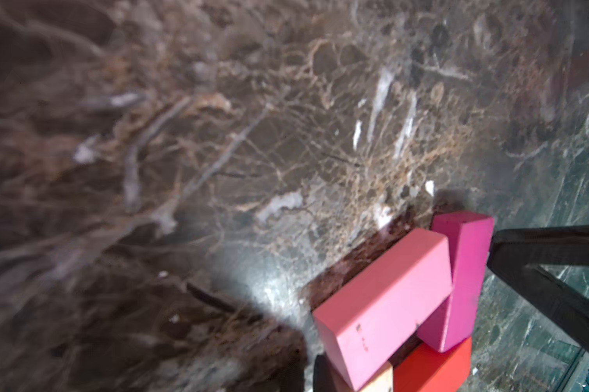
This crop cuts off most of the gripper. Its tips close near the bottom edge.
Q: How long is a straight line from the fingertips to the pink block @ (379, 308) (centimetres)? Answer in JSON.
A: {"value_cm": 3.4}
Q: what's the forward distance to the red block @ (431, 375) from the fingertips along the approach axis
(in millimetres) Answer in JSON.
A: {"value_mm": 18}
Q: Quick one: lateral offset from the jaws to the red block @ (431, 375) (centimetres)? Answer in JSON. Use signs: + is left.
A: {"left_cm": -6.0}
